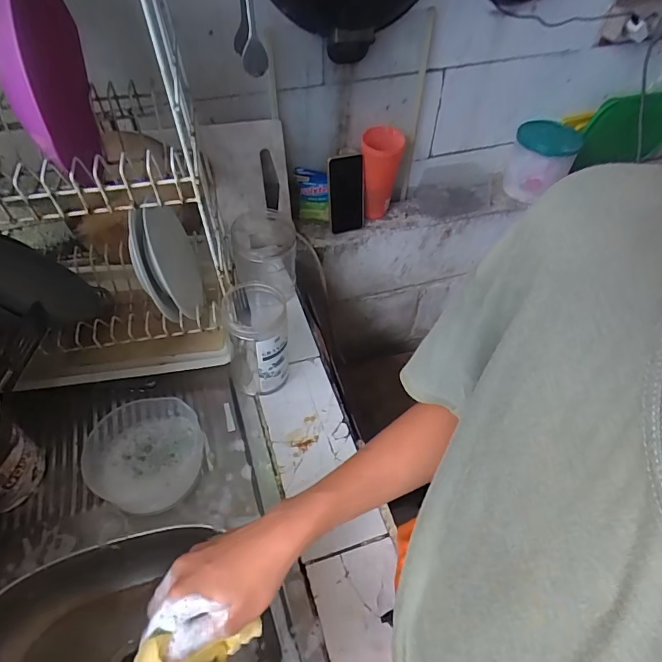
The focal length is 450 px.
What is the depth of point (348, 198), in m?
0.946
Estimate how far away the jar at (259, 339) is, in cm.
67.1
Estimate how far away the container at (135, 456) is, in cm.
61.7
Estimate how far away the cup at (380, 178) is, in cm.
98.2
